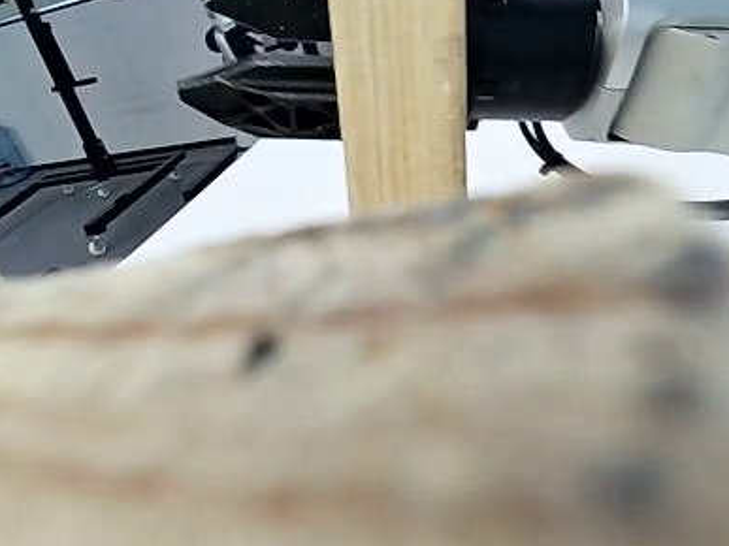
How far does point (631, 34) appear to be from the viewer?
0.183 m

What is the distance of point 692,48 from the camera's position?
18.3 cm

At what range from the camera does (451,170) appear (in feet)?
0.608

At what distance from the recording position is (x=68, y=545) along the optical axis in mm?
84

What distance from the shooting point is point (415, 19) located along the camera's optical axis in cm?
16.7

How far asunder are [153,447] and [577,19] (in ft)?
0.593

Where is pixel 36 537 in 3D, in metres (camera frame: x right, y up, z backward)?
(-0.048, -0.039, -0.084)

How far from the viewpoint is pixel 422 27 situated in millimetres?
167

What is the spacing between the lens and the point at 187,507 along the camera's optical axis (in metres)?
0.089

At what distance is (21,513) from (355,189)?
135 mm

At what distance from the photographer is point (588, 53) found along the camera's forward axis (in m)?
0.192

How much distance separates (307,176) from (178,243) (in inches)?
6.71

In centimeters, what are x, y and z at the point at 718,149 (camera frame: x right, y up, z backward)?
(12.5, 4.4, -20.3)

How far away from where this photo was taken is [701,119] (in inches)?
7.74

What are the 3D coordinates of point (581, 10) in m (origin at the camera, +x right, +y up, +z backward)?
(0.072, 0.087, -0.189)
